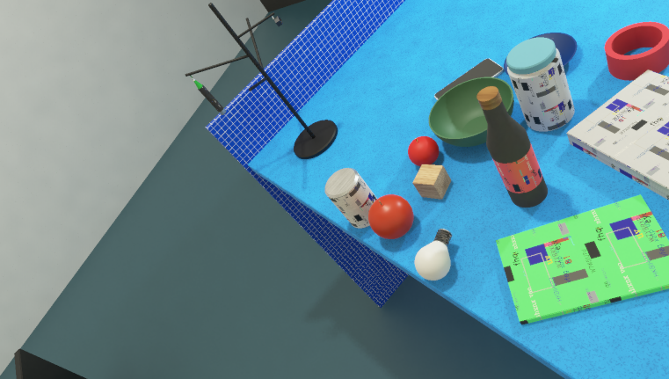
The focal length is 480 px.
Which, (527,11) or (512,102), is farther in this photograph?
(527,11)

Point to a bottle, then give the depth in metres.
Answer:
(512,152), 0.716 metres

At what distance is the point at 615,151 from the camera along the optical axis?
75.1 centimetres

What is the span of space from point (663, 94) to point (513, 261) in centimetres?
36.1

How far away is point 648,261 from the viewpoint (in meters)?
0.644

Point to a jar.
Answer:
(541, 83)

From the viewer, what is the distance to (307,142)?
1.249 m

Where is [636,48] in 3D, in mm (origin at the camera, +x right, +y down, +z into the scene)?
(558, -260, 898)

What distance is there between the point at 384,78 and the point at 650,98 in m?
0.641

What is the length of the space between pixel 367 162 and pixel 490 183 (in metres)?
0.306

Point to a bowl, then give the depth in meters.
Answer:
(466, 112), 1.010 meters

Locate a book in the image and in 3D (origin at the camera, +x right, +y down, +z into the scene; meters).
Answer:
(589, 261), at (0.361, 0.102, 0.684)

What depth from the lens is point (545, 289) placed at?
0.691 meters

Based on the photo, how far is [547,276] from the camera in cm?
70.2

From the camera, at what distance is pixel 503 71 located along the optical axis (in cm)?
104.6

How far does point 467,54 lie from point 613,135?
46.7cm

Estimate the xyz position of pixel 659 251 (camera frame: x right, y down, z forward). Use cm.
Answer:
(43.4, 8.2, 64.5)

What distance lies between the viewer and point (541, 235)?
0.749 metres

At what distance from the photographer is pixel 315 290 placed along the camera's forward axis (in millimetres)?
2136

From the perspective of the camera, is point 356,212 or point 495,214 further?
point 356,212

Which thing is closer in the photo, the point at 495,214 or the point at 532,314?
the point at 532,314
